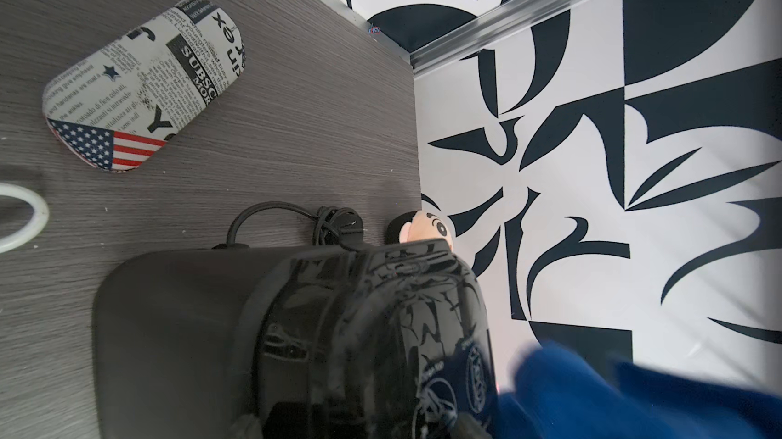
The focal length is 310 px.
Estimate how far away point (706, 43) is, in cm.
38.4
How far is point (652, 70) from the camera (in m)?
0.416
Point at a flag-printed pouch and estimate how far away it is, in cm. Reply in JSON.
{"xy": [124, 99], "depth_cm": 20.4}
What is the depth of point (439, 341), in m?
0.098
